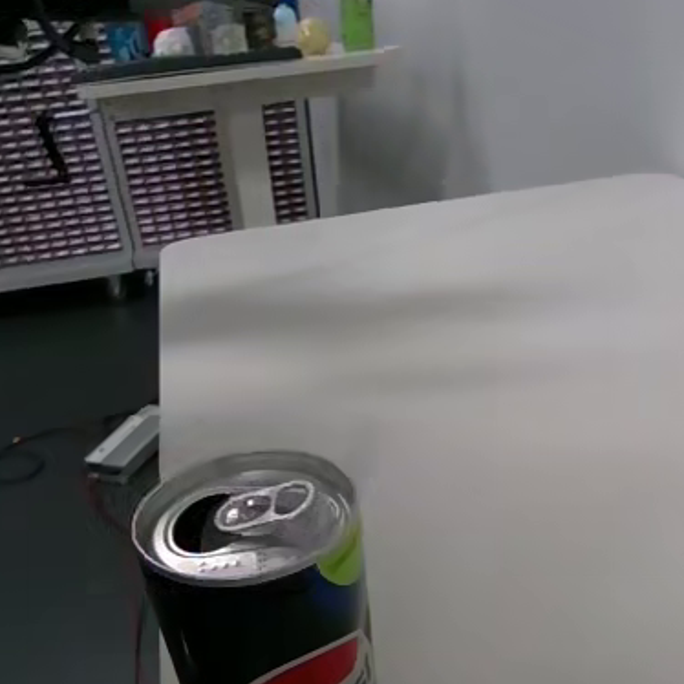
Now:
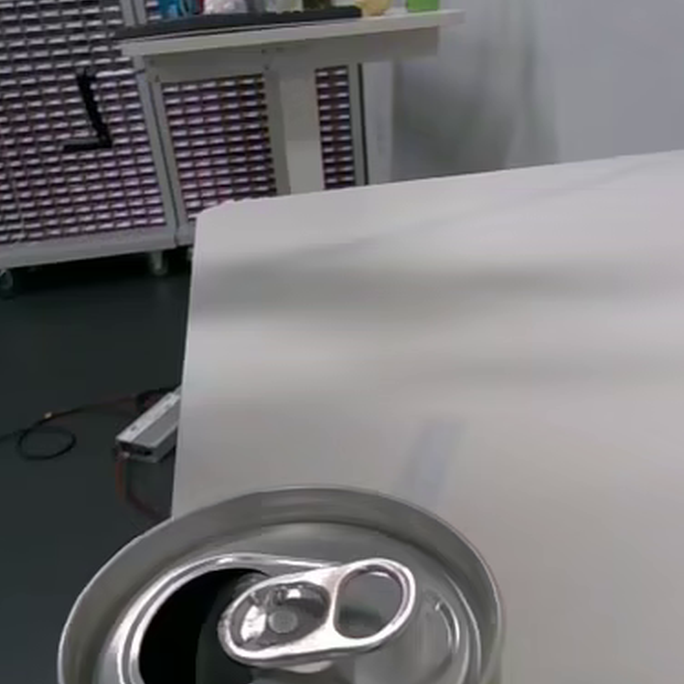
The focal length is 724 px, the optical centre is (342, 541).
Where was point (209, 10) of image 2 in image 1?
[159, 52]
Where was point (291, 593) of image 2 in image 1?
[251, 502]
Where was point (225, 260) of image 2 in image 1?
[189, 293]
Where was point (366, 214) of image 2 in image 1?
[311, 248]
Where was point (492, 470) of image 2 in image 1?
[410, 458]
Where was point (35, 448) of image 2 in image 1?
[4, 473]
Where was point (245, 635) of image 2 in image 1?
[228, 521]
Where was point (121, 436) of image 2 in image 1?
[89, 457]
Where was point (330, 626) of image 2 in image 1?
[271, 512]
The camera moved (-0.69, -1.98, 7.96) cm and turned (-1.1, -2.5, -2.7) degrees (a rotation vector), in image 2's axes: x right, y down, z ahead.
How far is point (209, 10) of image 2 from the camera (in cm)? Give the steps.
Match in image 1: (159, 52)
Lens distortion: too large to triangulate
Depth by eye: about 140.1 cm
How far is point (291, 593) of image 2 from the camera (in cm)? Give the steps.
Match in image 1: (251, 502)
Lens distortion: small
Corrected for the turn = (251, 502) rotated by (1.1, 2.5, 2.7) degrees = (285, 485)
Parallax in y = 485 - 593 = -108 px
Pixels from centre = 485 - 541 = -56 px
Depth = (focal length * move down - pixels from centre * move ahead) / parallax = (724 * (-1.98) - (-56) * 7.96) / (-108) = (-1433.52 - (-445.76)) / (-108) = -987.76 / (-108) = 9.1 cm
